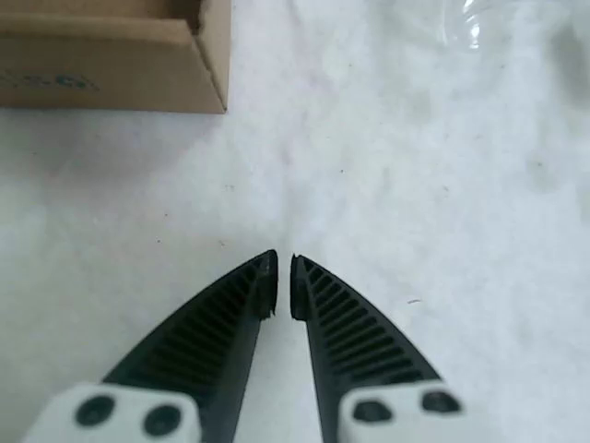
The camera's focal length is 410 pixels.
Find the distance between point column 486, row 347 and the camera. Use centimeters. It's about 15.4 centimeters away.
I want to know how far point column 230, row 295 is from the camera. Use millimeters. 114 millimeters.
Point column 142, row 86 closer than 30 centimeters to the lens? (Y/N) Y
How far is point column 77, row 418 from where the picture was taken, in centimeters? About 7.1 centimeters from the camera.
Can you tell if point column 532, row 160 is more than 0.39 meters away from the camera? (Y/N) N
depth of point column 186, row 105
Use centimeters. 14.0 centimeters.
